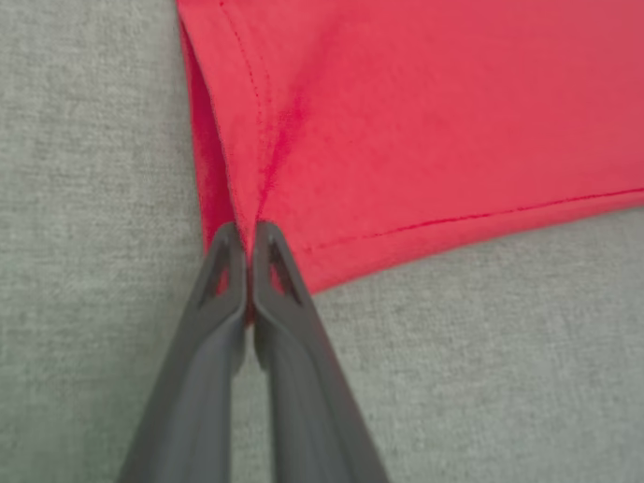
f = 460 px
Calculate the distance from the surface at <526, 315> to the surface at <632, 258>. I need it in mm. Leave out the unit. 59
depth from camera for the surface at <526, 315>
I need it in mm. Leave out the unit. 149
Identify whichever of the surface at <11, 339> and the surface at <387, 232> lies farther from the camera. surface at <387, 232>
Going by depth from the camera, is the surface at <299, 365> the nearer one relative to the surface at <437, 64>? yes
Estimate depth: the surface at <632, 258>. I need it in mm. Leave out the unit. 178
